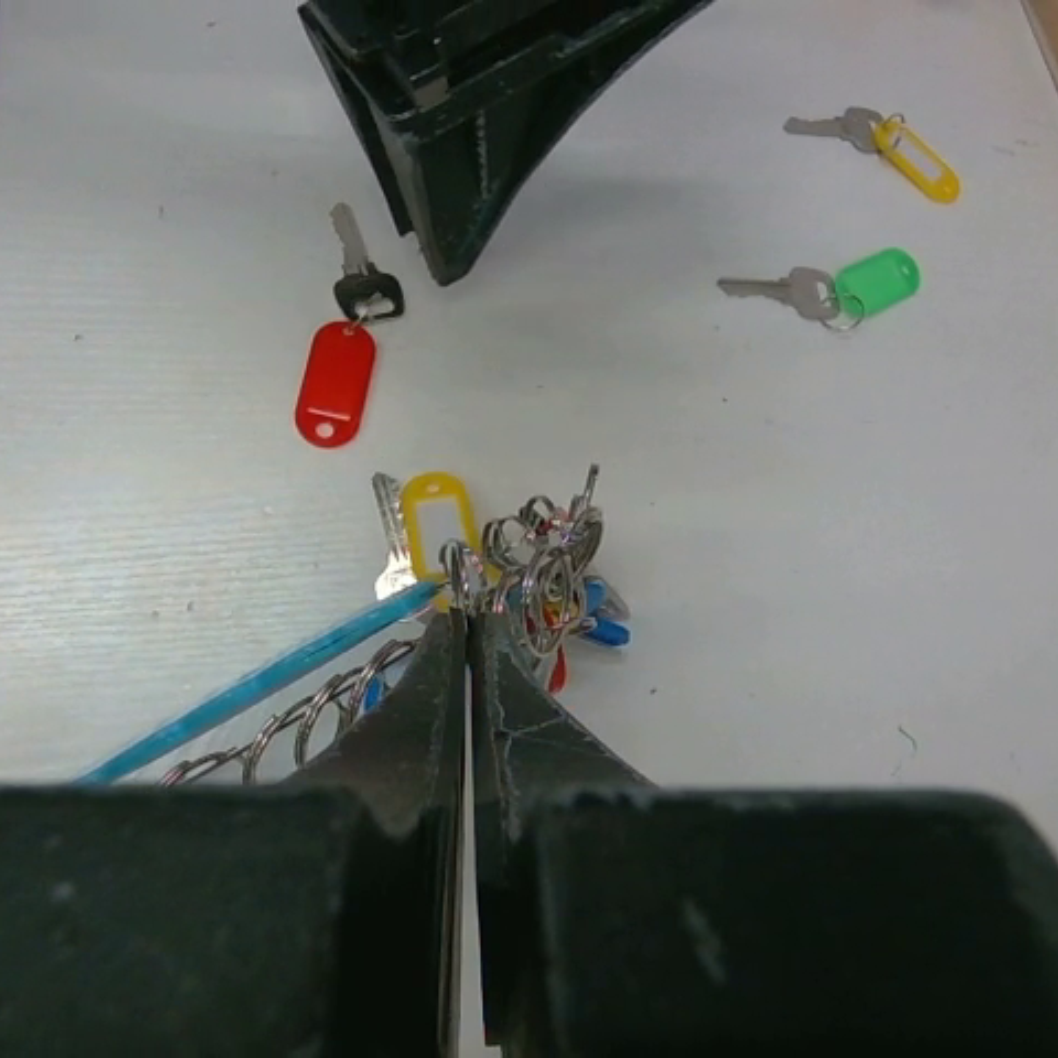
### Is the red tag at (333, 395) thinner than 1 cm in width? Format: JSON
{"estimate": false}

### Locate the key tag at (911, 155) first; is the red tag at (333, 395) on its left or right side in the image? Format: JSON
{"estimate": "left"}

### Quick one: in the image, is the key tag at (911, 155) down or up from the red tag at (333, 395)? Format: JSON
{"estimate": "up"}

